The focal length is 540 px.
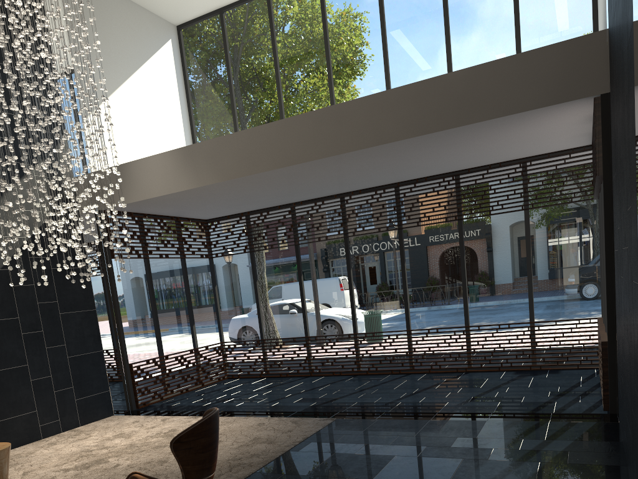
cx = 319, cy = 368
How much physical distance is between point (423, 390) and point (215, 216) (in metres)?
4.71

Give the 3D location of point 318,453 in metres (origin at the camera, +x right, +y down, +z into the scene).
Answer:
(-0.01, 0.75, 4.76)

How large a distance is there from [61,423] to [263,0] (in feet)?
22.5

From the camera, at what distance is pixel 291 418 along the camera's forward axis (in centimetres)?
616

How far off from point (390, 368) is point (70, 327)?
180 inches

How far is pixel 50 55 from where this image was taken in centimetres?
518

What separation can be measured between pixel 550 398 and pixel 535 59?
327 centimetres

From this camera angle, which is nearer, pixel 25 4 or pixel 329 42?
pixel 25 4

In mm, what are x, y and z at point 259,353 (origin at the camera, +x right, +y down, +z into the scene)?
(-1026, -265, 9268)

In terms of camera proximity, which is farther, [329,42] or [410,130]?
[329,42]

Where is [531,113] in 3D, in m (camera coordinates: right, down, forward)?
(1.95, -2.34, 4.92)

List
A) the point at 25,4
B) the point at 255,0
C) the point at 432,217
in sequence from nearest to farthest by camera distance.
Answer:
the point at 25,4 < the point at 432,217 < the point at 255,0

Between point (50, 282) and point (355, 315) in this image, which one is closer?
point (50, 282)

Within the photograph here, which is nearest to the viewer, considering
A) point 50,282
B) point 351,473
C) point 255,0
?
point 351,473

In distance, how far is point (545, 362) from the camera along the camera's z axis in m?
7.26

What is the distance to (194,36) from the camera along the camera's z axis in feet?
28.8

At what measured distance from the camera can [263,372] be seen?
30.8 ft

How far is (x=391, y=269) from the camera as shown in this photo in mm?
8049

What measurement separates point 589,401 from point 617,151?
8.77 feet

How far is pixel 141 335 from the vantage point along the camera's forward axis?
7.97 metres

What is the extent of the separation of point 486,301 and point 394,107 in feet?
10.4

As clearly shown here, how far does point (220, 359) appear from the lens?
964cm

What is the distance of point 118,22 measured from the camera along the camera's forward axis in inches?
305
